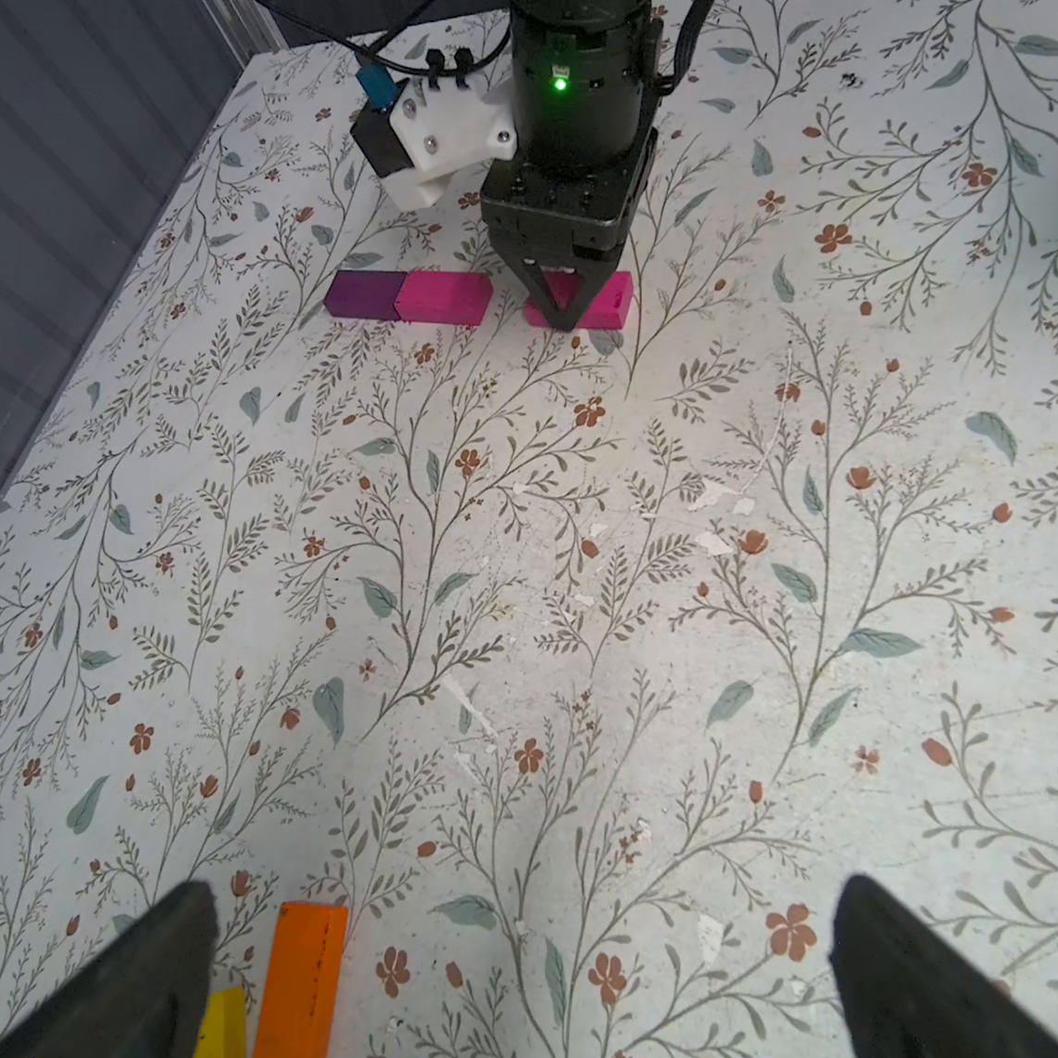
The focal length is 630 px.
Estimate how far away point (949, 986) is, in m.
0.071
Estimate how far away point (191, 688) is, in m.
0.365
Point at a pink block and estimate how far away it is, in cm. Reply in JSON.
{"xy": [443, 297], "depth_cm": 40.1}
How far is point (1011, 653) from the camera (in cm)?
25.1
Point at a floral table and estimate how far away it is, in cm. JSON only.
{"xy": [592, 628], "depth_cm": 30.6}
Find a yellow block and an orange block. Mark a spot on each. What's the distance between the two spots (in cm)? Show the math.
Yellow block: at (222, 1032), depth: about 27.4 cm
Orange block: at (297, 1003), depth: about 26.9 cm
Difference across the image: about 3.9 cm
Depth difference = 27.4 - 26.9 = 0.5 cm
Distance = sqrt(difference across the image^2 + depth difference^2) = sqrt(3.9^2 + 0.5^2) = 3.9 cm
